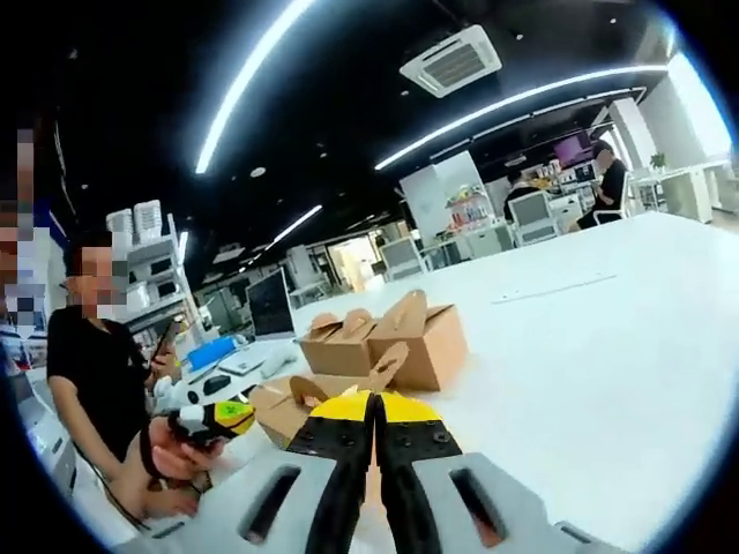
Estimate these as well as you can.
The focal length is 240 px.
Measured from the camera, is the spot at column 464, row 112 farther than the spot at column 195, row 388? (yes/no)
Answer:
yes
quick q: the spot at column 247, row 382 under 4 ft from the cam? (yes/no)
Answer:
yes
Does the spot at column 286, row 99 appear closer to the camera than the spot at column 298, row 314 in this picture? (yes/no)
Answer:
no
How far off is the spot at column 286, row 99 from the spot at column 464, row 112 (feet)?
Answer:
around 8.9 ft
